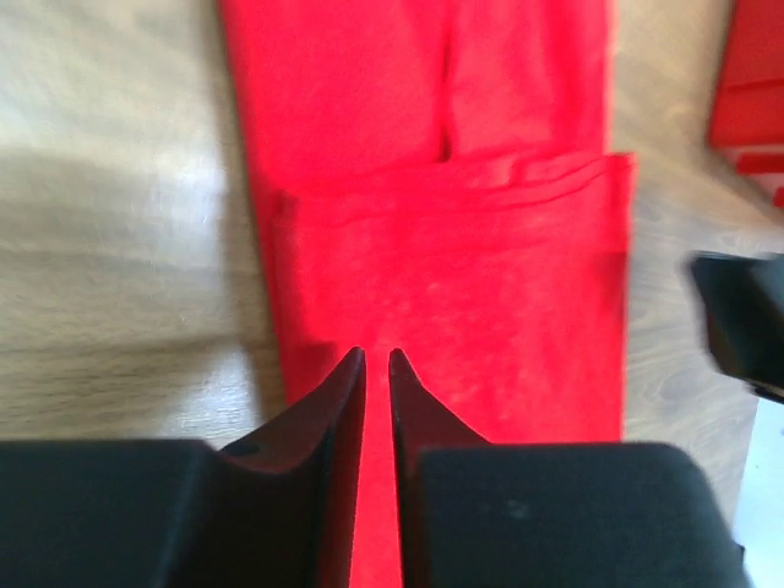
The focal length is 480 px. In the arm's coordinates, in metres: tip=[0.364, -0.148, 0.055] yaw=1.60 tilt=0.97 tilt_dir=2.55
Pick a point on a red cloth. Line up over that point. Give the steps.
Red cloth: at (478, 262)
Spot straight below the gripper: (327, 344)
Error right in the picture ≈ 0.080 m
Error up in the picture ≈ 0.026 m
Picture right, in the arm's axes = (cos(yaw), sin(yaw)) = (cos(1.60), sin(1.60)) = (-0.029, 1.000)
Picture up, in the arm's axes = (-sin(yaw), cos(yaw)) = (-1.000, -0.029)
Move = error right × picture right + error up × picture up = 0.080 × (-0.029, 1.000) + 0.026 × (-1.000, -0.029) = (-0.028, 0.079) m
New position = tip + move = (0.364, -0.148) + (-0.028, 0.079) = (0.336, -0.069) m
Length of the move = √((-0.028)² + 0.079²) = 0.084 m
Lined up before moving (within 0.02 m)? 0.084 ≥ 0.02, so no
